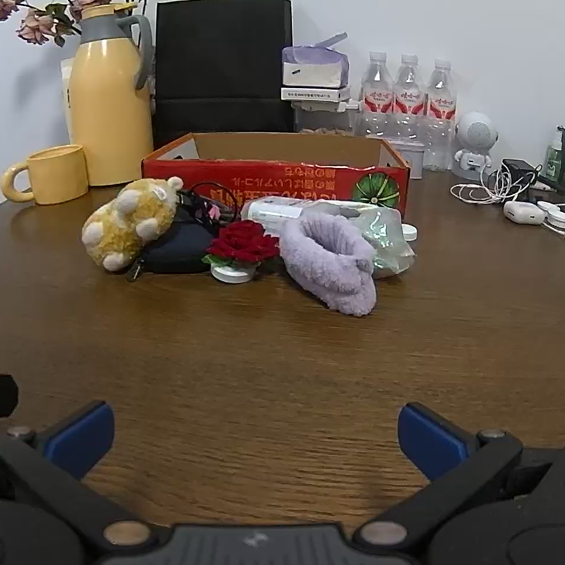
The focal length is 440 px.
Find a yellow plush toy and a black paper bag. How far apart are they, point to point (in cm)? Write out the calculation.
Yellow plush toy: at (130, 225), depth ≈ 36.3 cm
Black paper bag: at (224, 67), depth ≈ 69.0 cm
Difference in the image plane ≈ 34.8 cm
Depth difference = 69.0 - 36.3 = 32.7 cm
Total distance = √(difference in the image plane² + depth difference²) = √(34.8² + 32.7²) = 47.8 cm
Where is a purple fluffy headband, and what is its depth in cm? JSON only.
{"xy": [330, 258], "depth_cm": 31.5}
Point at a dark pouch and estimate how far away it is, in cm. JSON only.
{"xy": [174, 249], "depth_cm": 38.3}
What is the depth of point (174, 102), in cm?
73.5
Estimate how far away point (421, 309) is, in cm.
33.8
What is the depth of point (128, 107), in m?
0.617
